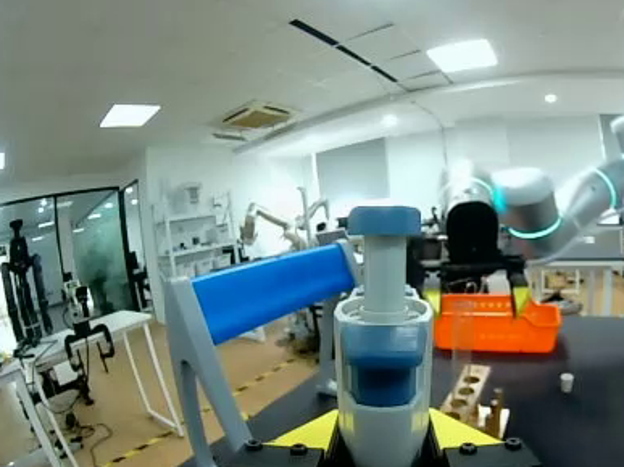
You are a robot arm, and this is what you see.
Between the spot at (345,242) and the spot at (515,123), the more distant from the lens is the spot at (515,123).
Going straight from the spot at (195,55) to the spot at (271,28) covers 0.69 meters.
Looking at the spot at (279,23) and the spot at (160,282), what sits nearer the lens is the spot at (279,23).
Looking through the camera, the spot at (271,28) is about 2.31 meters away.
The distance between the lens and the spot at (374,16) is 2.23 meters.
